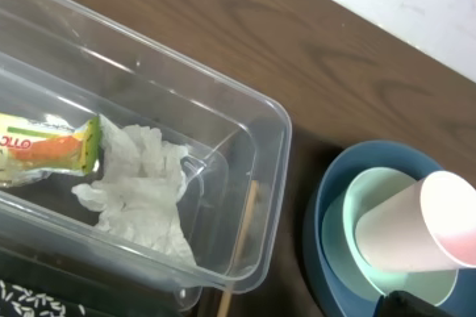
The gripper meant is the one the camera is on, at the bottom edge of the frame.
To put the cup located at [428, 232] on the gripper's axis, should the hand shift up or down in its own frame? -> In the tool frame, pointing straight at the cup located at [428, 232] requires the gripper to move down.
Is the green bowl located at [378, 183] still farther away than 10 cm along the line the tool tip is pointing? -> yes
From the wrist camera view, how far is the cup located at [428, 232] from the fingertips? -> The cup located at [428, 232] is 0.280 m away.
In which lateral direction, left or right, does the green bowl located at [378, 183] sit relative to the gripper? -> Right, no doubt.
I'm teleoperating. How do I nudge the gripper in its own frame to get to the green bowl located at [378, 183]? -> The gripper should go 0.175 m to the right, 0.104 m down and 0.254 m forward.
